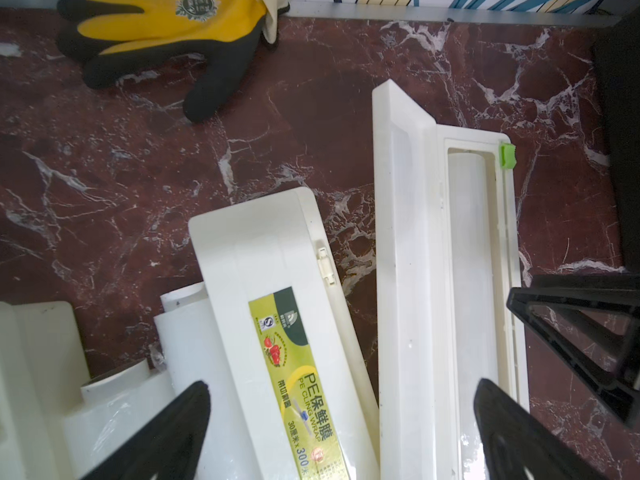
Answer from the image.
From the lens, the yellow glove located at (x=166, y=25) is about 261 millimeters away.
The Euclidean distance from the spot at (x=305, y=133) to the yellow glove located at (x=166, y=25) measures 152 millimeters.
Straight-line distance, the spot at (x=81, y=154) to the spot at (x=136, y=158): 44 millimeters.
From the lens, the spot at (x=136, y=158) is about 267 millimeters away.
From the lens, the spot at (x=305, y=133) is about 295 millimeters away.
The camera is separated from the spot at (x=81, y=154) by 261 millimeters.
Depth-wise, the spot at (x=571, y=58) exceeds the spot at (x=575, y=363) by 221 millimeters.
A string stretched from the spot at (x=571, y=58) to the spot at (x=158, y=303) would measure 616 millimeters.
